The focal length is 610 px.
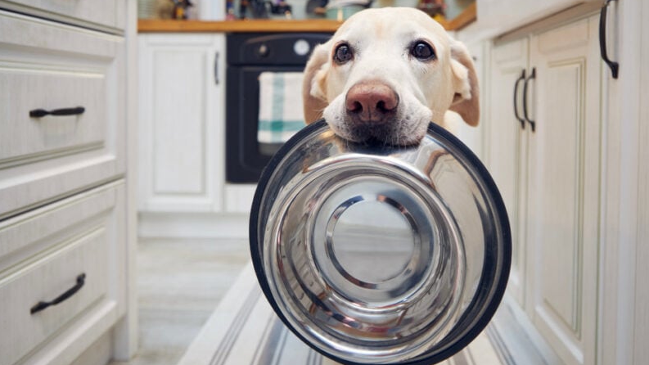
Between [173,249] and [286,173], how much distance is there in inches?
79.7

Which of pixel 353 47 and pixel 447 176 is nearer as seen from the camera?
pixel 447 176

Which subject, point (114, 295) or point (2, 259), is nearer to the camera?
point (2, 259)

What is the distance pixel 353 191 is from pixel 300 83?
6.03 ft

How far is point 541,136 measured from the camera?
1.48 m

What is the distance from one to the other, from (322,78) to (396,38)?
10.0 inches

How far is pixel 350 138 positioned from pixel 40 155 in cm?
60

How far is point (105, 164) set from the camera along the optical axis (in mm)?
1417

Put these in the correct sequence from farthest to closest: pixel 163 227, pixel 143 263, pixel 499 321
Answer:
pixel 163 227 > pixel 143 263 > pixel 499 321

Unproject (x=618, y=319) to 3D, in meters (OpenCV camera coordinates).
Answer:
(0.49, 0.23, 1.00)

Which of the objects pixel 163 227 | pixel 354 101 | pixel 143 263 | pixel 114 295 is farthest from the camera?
pixel 163 227

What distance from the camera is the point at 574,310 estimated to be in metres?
1.26

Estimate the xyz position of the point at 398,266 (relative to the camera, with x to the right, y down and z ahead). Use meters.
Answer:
(0.14, 0.16, 1.16)

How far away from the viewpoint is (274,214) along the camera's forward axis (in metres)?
1.01

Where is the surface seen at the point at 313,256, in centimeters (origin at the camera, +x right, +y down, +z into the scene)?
(-2, 14, 114)

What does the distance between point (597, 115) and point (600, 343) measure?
1.37 ft

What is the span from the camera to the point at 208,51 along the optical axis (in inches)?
118

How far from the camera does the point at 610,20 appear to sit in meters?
1.00

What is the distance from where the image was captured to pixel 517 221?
1.74 meters

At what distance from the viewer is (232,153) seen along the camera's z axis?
119 inches

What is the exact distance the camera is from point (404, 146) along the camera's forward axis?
1.00 m

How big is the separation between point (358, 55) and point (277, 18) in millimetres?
2601
